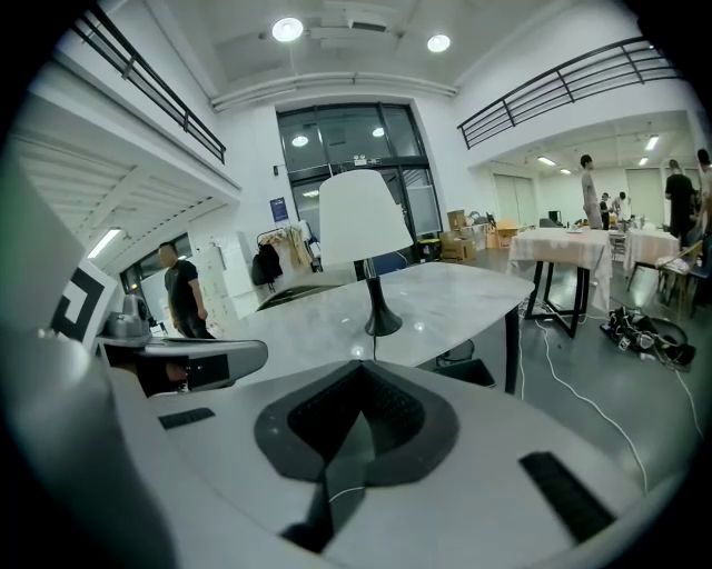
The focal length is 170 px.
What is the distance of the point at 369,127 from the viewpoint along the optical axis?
330.9cm

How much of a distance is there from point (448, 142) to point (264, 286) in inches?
214.94

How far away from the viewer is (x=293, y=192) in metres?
3.255

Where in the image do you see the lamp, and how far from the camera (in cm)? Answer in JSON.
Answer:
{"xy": [363, 217], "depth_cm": 29.2}

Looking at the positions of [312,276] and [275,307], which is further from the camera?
[312,276]

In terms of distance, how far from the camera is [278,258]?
3133 millimetres

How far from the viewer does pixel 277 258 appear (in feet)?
10.233

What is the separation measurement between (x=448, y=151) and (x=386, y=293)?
4.672 meters

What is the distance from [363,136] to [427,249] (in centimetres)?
317.8

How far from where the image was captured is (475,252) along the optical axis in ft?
10.702

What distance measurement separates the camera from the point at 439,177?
3.392 m

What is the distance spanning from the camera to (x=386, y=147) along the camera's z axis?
11.349ft

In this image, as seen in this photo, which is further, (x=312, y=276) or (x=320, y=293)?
(x=312, y=276)

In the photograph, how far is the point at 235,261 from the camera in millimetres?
2699

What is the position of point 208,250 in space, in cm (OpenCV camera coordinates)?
(-289.8, -54.7, 254.2)

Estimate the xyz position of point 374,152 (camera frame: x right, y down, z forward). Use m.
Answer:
(0.324, -3.005, 3.437)

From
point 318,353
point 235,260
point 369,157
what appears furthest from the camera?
point 369,157

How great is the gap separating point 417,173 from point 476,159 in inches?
64.44
